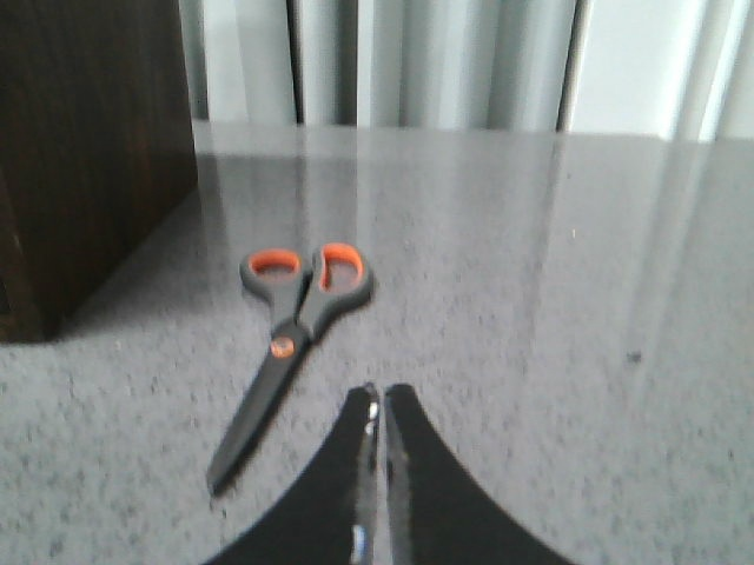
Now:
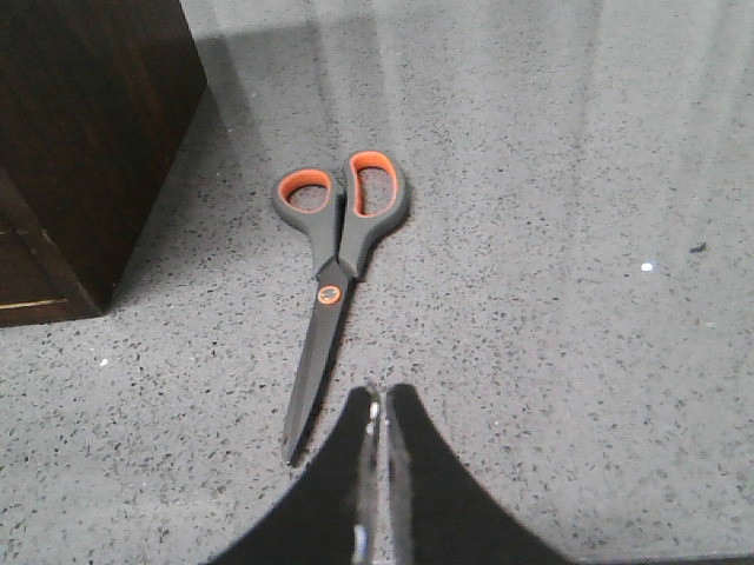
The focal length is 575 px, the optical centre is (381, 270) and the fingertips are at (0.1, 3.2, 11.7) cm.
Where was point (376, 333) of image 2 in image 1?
[323, 389]
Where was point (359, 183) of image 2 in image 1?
[327, 266]
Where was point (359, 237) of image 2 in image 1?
[321, 307]
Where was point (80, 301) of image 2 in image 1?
[26, 323]
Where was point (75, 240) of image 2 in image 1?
[42, 258]
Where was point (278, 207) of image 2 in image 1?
[245, 276]
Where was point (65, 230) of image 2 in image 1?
[37, 244]
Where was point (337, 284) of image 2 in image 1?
[292, 341]
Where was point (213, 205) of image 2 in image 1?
[181, 270]
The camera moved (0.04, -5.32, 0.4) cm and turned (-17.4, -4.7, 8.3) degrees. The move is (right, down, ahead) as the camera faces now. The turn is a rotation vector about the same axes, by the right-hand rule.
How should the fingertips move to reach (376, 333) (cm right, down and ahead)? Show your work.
Same point in image 1: (323, 389)
Lens distortion: small
Corrected for the turn = (323, 389) rotated by (17.4, 4.7, -8.3) degrees = (376, 216)
Disparity in y = 216 - 333 = -117 px
Pixels from centre = 216 - 270 = -54 px
Depth = (focal length * move down - pixels from centre * move ahead) / disparity = (575 * (-5.32) - (-54) * 0.4) / (-117) = (-3059 - (-21.6)) / (-117) = -3037.4 / (-117) = 26.0 cm
Right of the camera = (x - centre x) * depth / focal length = (376 - 381) * 26.0 / 575 = -0.2 cm
Down from the camera = (y - centre y) * depth / focal length = (333 - 270) * 26.0 / 575 = 2.8 cm
Offset = (right, down, depth) - fingertips = (-0.2, 2.8, 26.0) - (0.1, 3.2, 11.7) = (-0.3, -0.4, 14.3) cm
Between the fingers? no
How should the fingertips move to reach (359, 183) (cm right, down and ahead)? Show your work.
Same point in image 1: (327, 266)
Lens distortion: small
Corrected for the turn = (327, 266) rotated by (17.4, 4.7, -8.3) degrees = (360, 91)
Disparity in y = 91 - 183 = -92 px
Pixels from centre = 91 - 270 = -179 px
Depth = (focal length * move down - pixels from centre * move ahead) / disparity = (575 * (-5.32) - (-179) * 0.4) / (-92) = (-3059 - (-71.6)) / (-92) = -2987.4 / (-92) = 32.5 cm
Right of the camera = (x - centre x) * depth / focal length = (359 - 381) * 32.5 / 575 = -1.2 cm
Down from the camera = (y - centre y) * depth / focal length = (183 - 270) * 32.5 / 575 = -4.9 cm
Offset = (right, down, depth) - fingertips = (-1.2, -4.9, 32.5) - (0.1, 3.2, 11.7) = (-1.3, -8.1, 20.8) cm
Between the fingers? no
